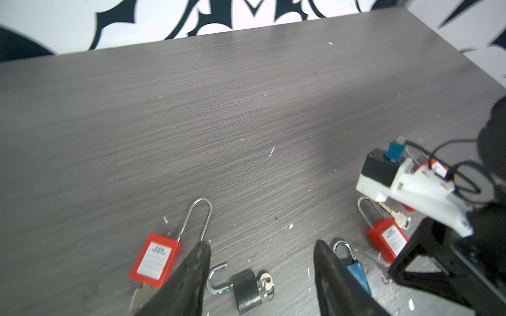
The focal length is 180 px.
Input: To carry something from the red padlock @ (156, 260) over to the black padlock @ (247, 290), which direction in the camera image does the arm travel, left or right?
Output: Right.
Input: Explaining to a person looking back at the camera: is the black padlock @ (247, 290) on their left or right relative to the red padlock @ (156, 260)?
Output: Left.
